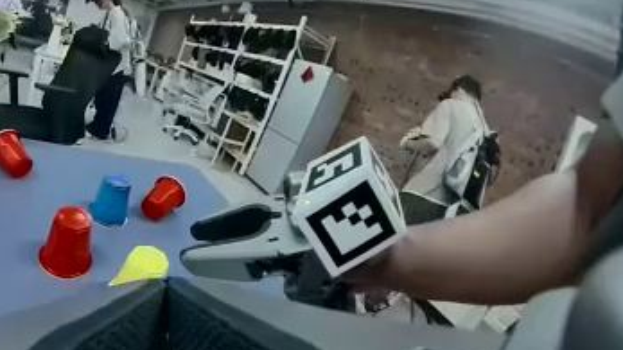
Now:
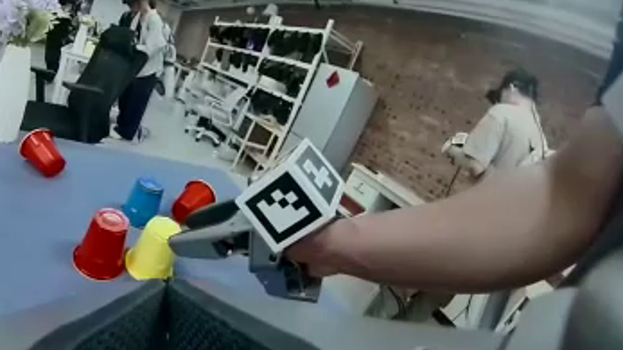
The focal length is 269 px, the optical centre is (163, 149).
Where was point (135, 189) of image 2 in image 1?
[102, 187]
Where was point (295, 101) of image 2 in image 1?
[271, 97]
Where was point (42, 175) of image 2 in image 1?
[10, 176]
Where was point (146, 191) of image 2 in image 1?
[113, 188]
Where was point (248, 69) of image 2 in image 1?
[224, 66]
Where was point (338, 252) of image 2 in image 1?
moved
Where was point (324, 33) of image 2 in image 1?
[297, 29]
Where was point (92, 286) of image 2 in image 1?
[65, 285]
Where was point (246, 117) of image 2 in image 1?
[224, 114]
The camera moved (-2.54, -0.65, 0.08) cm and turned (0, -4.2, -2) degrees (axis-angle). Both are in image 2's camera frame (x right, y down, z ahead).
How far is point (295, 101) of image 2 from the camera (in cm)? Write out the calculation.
Match in image 1: (271, 97)
Lens distortion: too large to triangulate
Depth by eye ≈ 288.3 cm
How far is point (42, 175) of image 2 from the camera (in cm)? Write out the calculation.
Match in image 1: (10, 176)
Lens distortion: too large to triangulate
Depth by eye ≈ 50.1 cm
